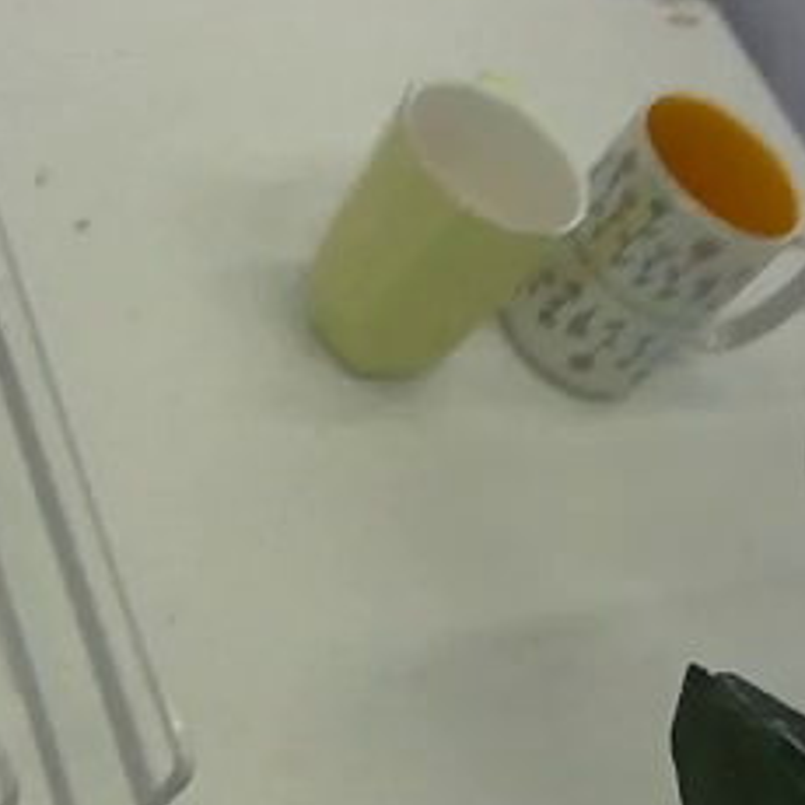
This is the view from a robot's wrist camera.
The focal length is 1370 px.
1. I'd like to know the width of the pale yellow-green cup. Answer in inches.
~2.9 inches.
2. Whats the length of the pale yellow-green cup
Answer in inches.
~4.8 inches.
